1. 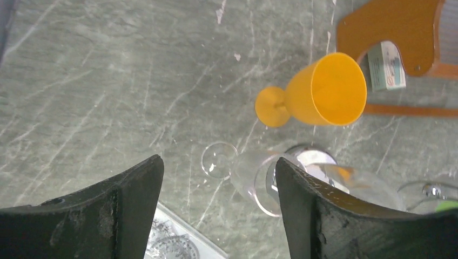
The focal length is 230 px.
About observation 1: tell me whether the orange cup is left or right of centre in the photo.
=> Right.
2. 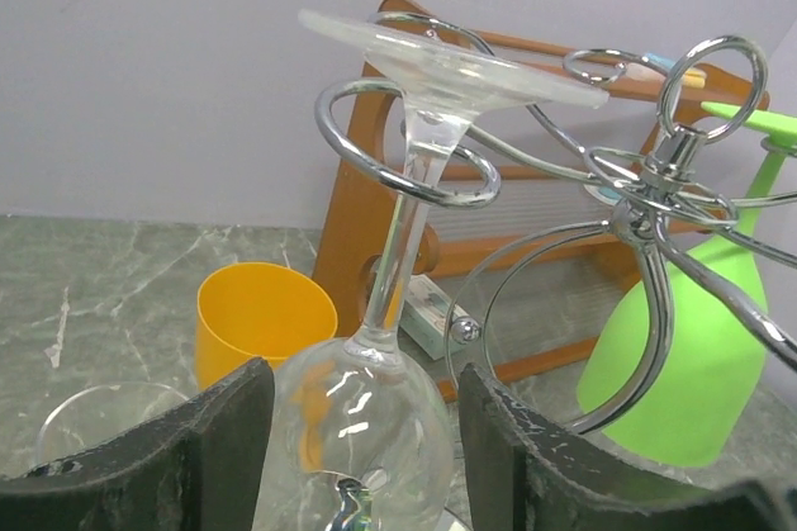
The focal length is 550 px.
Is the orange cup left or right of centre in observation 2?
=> Left.
